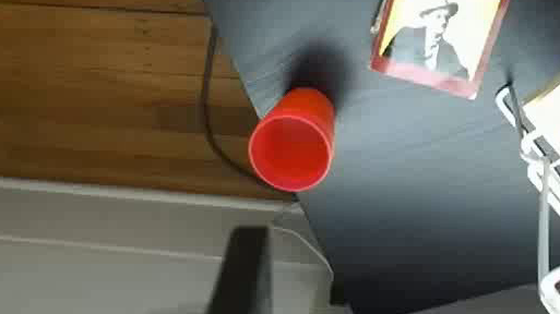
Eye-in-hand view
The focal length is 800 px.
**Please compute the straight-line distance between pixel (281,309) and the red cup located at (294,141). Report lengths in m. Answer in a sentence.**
The distance from pixel (281,309) to the red cup located at (294,141) is 0.427 m.

